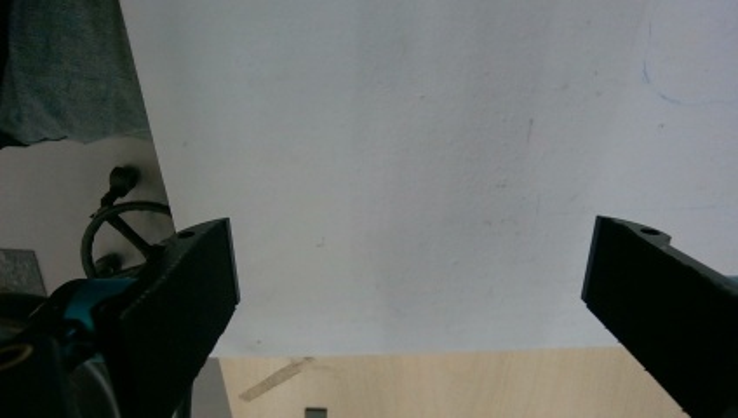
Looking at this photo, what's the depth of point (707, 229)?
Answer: approx. 26.5cm
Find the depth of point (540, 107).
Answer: approx. 23.1cm
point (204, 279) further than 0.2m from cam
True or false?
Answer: false
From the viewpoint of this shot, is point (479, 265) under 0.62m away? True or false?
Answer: true
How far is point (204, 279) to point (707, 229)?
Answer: approx. 33.1cm
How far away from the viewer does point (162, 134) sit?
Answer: approx. 23.5cm
